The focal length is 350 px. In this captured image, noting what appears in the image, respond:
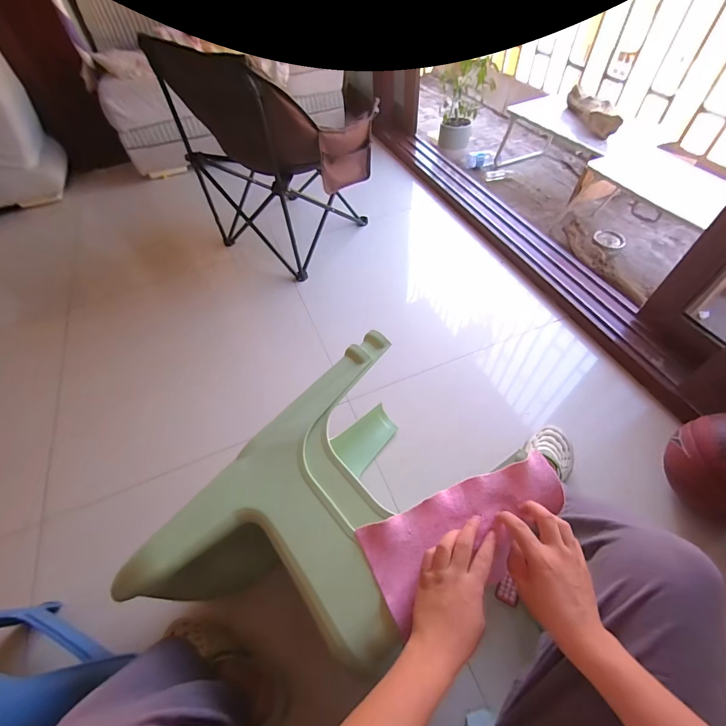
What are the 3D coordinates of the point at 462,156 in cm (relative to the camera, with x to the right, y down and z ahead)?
(50.8, -105.4, 180.5)

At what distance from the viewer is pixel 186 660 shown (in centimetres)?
50.5

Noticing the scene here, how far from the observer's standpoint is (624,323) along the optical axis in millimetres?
1079

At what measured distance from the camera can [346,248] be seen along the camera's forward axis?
1.491 m

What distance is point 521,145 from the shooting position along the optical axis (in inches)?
77.00

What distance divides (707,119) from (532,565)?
198.1 centimetres

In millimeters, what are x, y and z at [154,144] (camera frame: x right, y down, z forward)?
(-1009, -1058, 1711)

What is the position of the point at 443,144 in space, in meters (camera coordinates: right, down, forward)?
(0.411, -1.119, 1.811)

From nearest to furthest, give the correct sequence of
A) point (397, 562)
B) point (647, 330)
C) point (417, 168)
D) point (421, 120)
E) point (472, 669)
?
point (397, 562)
point (472, 669)
point (647, 330)
point (417, 168)
point (421, 120)

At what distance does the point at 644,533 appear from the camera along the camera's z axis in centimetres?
44.0

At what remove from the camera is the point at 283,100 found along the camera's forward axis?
0.886m

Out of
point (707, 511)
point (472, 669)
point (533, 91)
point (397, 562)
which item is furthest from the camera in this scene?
point (533, 91)

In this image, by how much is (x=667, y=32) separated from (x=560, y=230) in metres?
0.897

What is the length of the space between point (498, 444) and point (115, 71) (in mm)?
2148

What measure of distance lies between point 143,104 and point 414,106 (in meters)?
1.252

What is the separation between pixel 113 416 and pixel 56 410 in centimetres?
13.7

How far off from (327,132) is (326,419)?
0.885m

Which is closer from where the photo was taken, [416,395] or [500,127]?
[416,395]

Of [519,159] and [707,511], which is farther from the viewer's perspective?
[519,159]

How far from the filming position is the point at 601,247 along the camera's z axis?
1329 mm

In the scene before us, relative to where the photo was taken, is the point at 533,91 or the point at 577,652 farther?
the point at 533,91

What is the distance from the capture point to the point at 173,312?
6.258 feet

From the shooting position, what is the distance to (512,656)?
64.9cm
